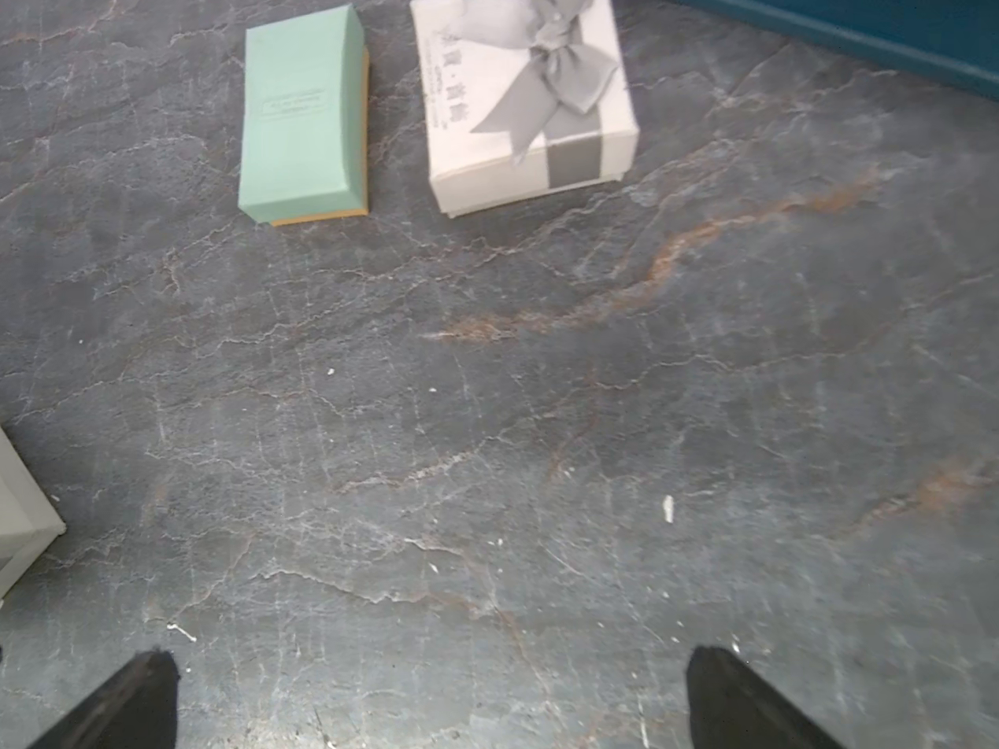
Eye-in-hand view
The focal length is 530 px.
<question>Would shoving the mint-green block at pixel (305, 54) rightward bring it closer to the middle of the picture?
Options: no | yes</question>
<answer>yes</answer>
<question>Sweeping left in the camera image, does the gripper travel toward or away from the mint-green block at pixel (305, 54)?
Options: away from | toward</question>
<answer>toward</answer>
